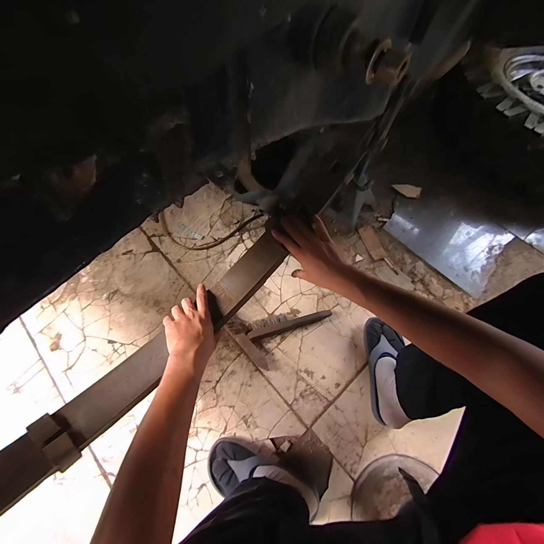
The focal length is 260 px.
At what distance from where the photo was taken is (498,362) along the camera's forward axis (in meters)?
0.270

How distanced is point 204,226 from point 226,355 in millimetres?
409

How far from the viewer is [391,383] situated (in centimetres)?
54.1

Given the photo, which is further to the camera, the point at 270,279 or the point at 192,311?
the point at 270,279

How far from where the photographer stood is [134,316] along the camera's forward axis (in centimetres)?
70.1

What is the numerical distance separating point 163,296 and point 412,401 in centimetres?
65.0

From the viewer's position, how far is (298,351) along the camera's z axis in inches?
26.62

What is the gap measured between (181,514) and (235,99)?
28.34 inches

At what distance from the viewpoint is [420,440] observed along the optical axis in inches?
22.41

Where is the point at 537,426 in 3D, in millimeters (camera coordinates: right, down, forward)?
(248, 144, 239)

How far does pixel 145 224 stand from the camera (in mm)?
814

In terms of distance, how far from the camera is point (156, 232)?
81.0cm

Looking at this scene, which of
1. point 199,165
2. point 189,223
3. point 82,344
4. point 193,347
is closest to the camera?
point 199,165

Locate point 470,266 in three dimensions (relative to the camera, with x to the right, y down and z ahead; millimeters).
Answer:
(596, -16, 768)

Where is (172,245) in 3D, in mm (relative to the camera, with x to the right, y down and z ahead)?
(-308, -81, 792)

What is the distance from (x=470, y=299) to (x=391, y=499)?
0.546m

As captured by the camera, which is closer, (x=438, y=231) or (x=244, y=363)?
(x=244, y=363)

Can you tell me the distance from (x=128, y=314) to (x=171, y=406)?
50.0 cm

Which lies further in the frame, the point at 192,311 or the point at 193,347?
the point at 192,311

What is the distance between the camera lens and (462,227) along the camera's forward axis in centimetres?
83.2

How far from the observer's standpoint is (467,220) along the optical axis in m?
0.863

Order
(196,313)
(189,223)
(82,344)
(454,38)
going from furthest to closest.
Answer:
(189,223), (82,344), (454,38), (196,313)

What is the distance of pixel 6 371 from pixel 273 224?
0.693 m
